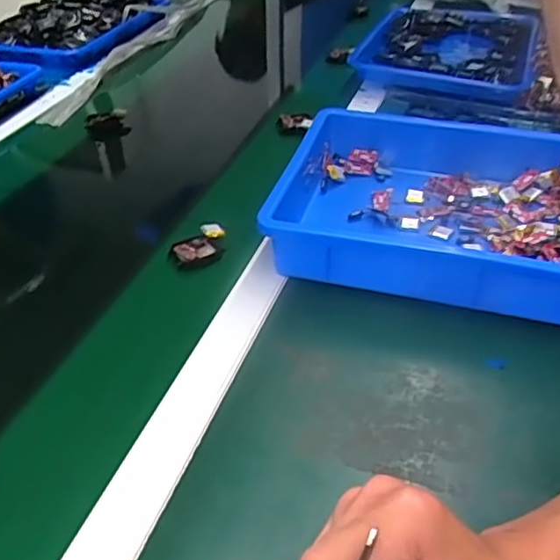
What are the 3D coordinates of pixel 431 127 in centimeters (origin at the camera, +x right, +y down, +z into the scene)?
(16.5, -16.7, 67.7)

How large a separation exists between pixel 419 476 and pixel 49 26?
96.4 centimetres

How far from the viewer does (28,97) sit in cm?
89.0

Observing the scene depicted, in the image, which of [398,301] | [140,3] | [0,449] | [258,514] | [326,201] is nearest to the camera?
[258,514]

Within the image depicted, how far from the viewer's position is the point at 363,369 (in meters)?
0.47

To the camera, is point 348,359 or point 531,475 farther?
point 348,359

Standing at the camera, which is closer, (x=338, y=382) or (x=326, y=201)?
(x=338, y=382)

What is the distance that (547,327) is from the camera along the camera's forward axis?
50.9cm

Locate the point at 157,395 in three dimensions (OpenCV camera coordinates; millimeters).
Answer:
(-95, 89, 480)

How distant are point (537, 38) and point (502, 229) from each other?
574 millimetres

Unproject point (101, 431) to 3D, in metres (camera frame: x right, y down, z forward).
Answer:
(-0.129, 0.109, 0.447)

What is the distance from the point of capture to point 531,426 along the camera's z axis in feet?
1.41

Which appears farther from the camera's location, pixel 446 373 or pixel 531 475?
pixel 446 373

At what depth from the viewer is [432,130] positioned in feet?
2.22

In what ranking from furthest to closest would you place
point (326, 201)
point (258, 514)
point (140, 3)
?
1. point (140, 3)
2. point (326, 201)
3. point (258, 514)

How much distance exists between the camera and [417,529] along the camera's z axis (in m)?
0.25

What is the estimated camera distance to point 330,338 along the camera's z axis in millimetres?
503

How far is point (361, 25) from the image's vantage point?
1.28 metres

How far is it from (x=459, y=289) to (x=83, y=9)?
0.90 m

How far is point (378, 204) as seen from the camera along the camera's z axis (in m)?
0.64

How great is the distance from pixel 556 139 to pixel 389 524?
1.705 ft

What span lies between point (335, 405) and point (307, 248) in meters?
0.14

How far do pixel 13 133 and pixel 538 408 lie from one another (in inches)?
27.87
